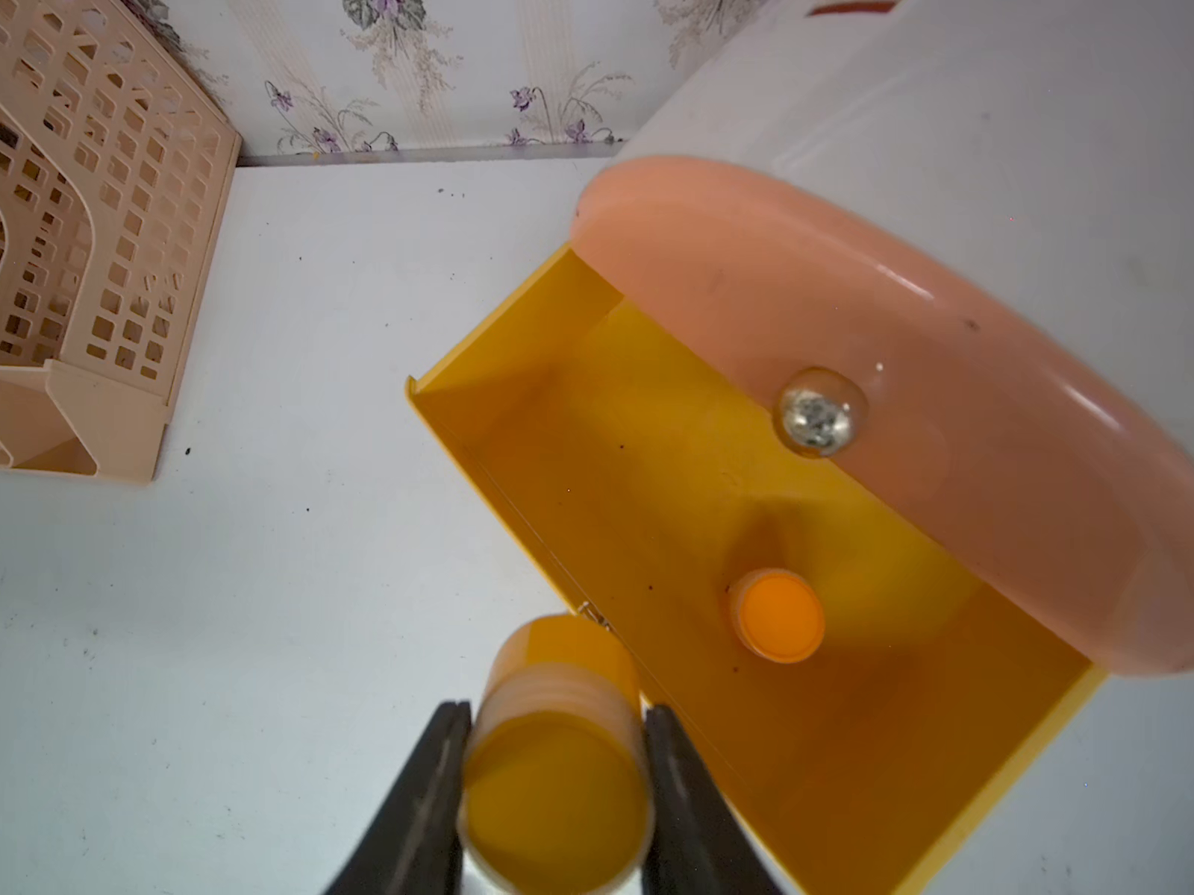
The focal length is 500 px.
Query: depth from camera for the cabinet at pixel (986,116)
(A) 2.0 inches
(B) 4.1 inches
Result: (B)
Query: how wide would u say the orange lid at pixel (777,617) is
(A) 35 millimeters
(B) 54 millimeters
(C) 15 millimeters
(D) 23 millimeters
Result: (A)
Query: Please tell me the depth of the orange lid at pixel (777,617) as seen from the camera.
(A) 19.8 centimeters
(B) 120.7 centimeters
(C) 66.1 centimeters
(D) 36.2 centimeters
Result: (A)
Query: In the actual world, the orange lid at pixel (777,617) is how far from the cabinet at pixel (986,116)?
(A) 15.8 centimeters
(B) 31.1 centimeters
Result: (A)
